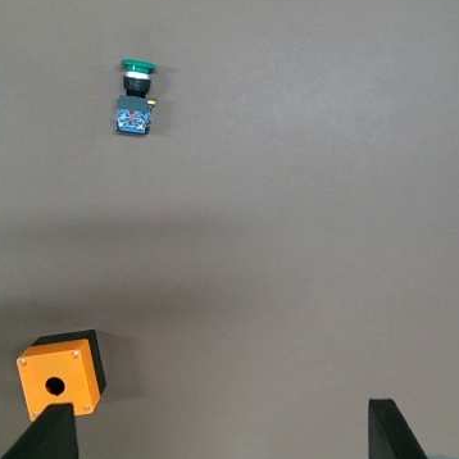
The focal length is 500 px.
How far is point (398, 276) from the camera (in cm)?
61.9
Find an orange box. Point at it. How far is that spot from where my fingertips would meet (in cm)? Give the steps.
Where the fingertips would meet: at (223, 409), depth ≈ 16.4 cm
Orange box: at (60, 367), depth ≈ 55.4 cm
Forward = object depth - fingertip depth = 55.4 - 16.4 = 39.0 cm
Right of the fingertips ≈ -20.8 cm
Down from the fingertips ≈ 9.5 cm
Distance = sqrt(forward^2 + right^2 + down^2) = sqrt(39.0^2 + (-20.8)^2 + 9.5^2) = 45.2 cm
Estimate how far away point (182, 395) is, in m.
0.634
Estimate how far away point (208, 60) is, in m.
0.565
